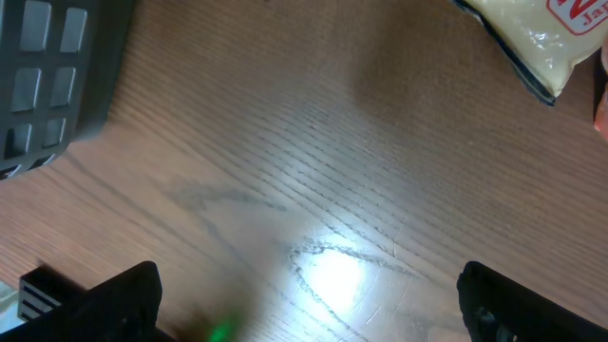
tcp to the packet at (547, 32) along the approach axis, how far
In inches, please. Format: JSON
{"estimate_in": 2.9}
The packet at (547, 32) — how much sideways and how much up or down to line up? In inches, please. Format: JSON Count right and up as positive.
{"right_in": 4.1, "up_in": 2.7}
